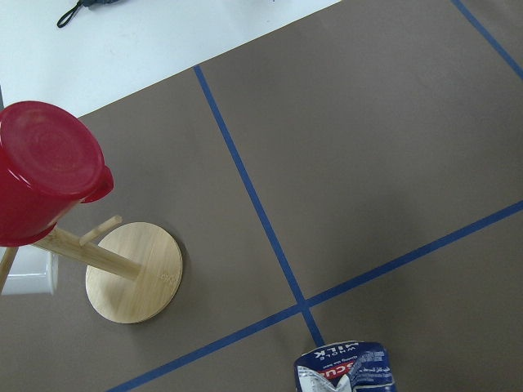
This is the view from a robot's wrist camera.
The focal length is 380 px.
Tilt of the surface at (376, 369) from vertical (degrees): 56
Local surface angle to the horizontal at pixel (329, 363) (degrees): 67
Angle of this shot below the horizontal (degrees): 68
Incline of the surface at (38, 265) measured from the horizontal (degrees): 28
